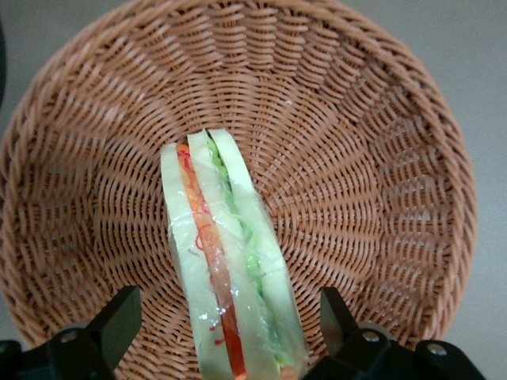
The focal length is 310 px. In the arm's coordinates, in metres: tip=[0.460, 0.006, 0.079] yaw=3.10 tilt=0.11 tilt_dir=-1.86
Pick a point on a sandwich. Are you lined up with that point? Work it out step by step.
Sandwich: at (230, 270)
Where the gripper would land: (232, 292)
Offset right in the picture ≈ 0.000 m
Offset up in the picture ≈ 0.019 m
Picture right, in the arm's axes = (cos(yaw), sin(yaw)) = (cos(3.10), sin(3.10)) = (-0.999, 0.042)
Picture up, in the arm's axes = (-sin(yaw), cos(yaw)) = (-0.042, -0.999)
Move = offset right × picture right + offset up × picture up = 0.000 × (-0.999, 0.042) + 0.019 × (-0.042, -0.999) = (-0.001, -0.019) m
Goal = tip + move = (0.460, 0.006) + (-0.001, -0.019) = (0.459, -0.013) m
Distance to move = √((-0.001)² + (-0.019)²) = 0.019 m
Lined up (within 0.02 m)? 0.019 < 0.02, so yes
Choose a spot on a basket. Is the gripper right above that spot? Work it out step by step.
Basket: at (372, 158)
Where the gripper would land: (232, 292)
Offset right in the picture ≈ 0.101 m
Offset up in the picture ≈ 0.074 m
Picture right, in the arm's axes = (cos(yaw), sin(yaw)) = (cos(3.10), sin(3.10)) = (-0.999, 0.042)
Picture up, in the arm's axes = (-sin(yaw), cos(yaw)) = (-0.042, -0.999)
Move = offset right × picture right + offset up × picture up = 0.101 × (-0.999, 0.042) + 0.074 × (-0.042, -0.999) = (-0.104, -0.070) m
Goal = tip + move = (0.460, 0.006) + (-0.104, -0.070) = (0.356, -0.064) m
Distance to move = √((-0.104)² + (-0.070)²) = 0.125 m
Lined up (within 0.02 m)? 0.125 ≥ 0.02, so no
